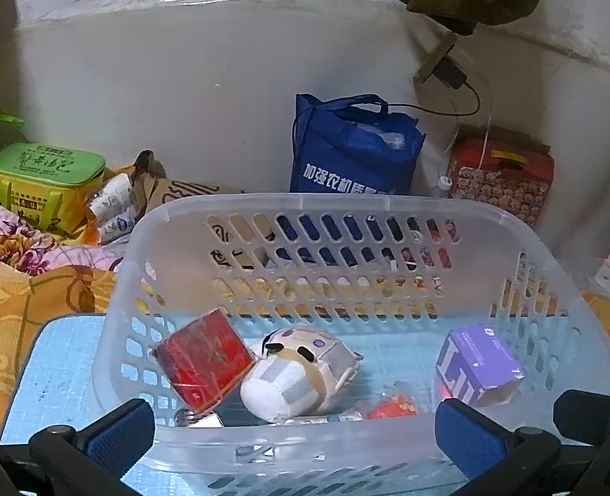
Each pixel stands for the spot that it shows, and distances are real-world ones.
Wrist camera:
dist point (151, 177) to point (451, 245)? Approx. 83 centimetres
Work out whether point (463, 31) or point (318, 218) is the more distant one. Point (463, 31)
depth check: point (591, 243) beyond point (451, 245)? Yes
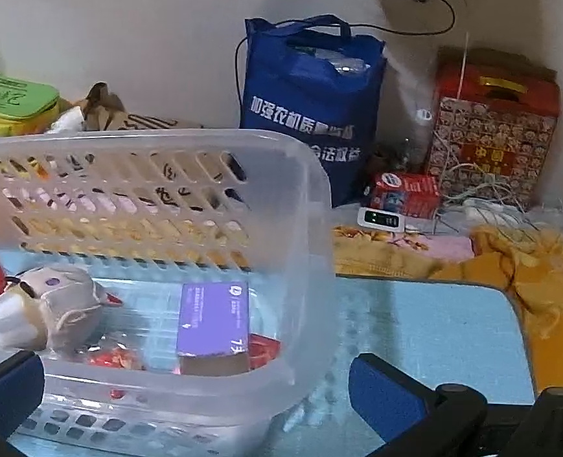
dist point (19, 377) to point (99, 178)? Approx. 25 centimetres
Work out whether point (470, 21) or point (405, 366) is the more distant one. Point (470, 21)
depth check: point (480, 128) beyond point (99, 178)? Yes
